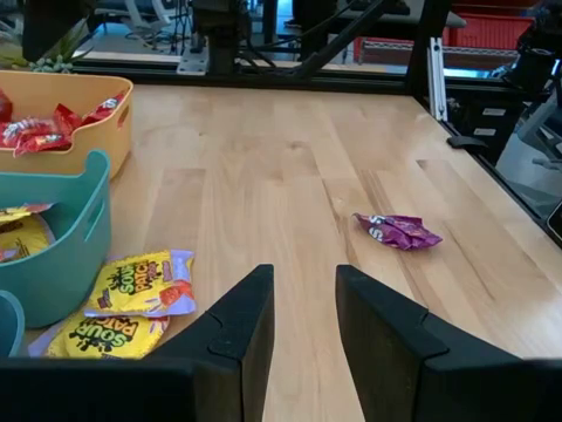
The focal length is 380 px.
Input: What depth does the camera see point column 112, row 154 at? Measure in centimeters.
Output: Depth: 40.5 cm.
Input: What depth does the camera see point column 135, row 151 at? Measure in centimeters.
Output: Depth: 48.0 cm.
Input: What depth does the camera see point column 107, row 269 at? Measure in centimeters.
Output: Depth: 30.9 cm.
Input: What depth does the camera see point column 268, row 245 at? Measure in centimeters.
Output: Depth: 36.1 cm.
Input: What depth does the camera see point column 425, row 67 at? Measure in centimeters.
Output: Depth: 70.4 cm.
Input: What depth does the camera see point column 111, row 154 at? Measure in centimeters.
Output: Depth: 40.2 cm.
